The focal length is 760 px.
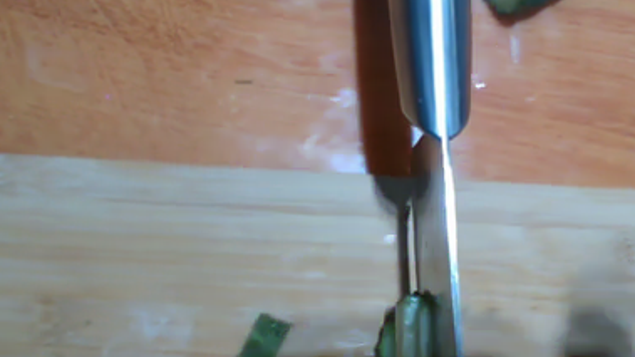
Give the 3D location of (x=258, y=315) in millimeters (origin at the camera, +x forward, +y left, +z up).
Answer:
(289, 23, -53)

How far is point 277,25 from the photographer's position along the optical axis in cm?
32.1

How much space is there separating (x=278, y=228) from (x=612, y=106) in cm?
14.5

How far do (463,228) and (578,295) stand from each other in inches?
1.98

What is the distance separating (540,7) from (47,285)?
228 millimetres

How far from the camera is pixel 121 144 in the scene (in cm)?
31.7

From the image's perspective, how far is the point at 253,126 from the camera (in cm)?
31.6

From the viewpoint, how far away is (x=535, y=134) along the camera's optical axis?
0.31 metres

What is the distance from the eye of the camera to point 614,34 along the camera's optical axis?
1.036ft

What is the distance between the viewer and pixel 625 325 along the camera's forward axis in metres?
0.28

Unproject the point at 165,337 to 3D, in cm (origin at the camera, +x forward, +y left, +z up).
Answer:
(29.0, 5.9, -6.1)

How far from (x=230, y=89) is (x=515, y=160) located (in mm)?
121

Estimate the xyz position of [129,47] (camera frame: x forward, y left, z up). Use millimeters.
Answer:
(322, 79, 55)

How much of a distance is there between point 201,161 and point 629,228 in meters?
0.17

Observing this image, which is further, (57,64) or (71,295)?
(57,64)

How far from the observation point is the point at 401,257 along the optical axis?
291 millimetres

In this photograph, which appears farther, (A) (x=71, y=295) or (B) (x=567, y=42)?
(B) (x=567, y=42)

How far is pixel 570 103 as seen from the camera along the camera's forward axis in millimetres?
313

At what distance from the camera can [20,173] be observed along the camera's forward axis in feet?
0.99

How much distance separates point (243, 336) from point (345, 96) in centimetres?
10.6
